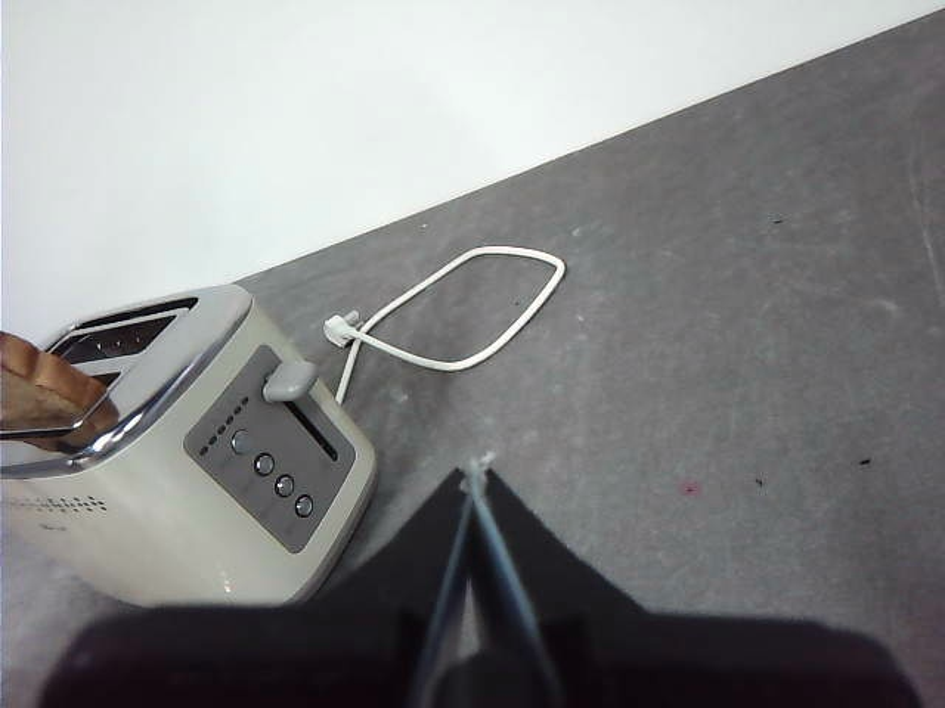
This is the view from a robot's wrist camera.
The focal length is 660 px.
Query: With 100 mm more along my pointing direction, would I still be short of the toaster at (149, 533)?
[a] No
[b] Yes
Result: [b]
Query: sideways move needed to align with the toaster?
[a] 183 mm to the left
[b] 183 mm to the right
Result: [a]
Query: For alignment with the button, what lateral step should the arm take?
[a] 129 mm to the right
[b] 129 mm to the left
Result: [b]
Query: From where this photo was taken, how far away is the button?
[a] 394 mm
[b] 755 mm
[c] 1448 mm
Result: [a]
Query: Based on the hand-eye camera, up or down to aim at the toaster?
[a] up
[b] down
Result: [b]
